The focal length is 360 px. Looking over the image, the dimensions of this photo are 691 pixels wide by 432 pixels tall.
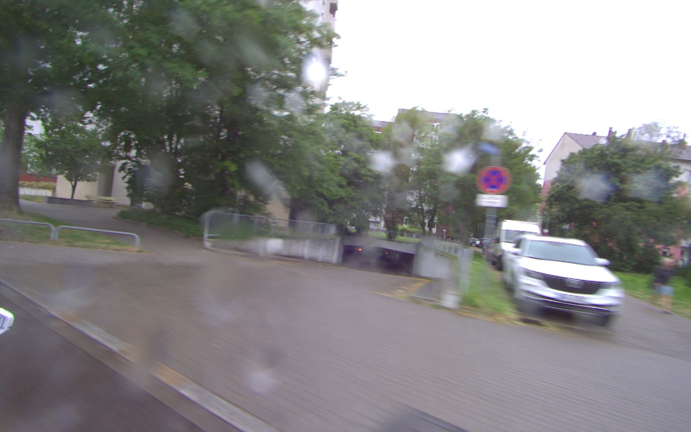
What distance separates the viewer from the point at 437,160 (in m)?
26.7

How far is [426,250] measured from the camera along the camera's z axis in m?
27.6

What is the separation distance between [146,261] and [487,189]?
26.6 ft

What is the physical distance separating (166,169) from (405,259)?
30.8m

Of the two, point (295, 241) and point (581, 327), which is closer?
point (581, 327)

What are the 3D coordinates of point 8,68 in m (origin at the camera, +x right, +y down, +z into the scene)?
(-10.28, -4.58, 10.77)

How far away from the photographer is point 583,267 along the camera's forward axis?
758cm

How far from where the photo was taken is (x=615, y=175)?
3211 cm

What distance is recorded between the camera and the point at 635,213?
28.9m

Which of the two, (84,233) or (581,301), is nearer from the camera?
(581,301)

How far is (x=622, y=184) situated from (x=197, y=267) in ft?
119

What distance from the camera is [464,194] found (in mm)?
25527

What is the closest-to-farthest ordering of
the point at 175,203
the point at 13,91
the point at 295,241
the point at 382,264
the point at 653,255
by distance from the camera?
the point at 13,91
the point at 175,203
the point at 295,241
the point at 653,255
the point at 382,264

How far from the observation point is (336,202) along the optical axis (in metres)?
28.5

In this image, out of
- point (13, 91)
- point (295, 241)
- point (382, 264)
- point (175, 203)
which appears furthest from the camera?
point (382, 264)

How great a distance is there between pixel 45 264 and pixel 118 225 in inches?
352

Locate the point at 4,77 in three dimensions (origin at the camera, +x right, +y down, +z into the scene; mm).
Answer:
(-11047, -4593, 11462)

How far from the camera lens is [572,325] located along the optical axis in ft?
24.0

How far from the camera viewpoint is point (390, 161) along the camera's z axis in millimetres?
34549

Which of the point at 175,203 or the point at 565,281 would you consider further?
the point at 175,203

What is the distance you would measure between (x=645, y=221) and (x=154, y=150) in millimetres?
34275

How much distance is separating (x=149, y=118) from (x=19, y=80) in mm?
3804

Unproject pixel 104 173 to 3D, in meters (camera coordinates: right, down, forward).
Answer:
(-18.09, -3.76, 26.45)
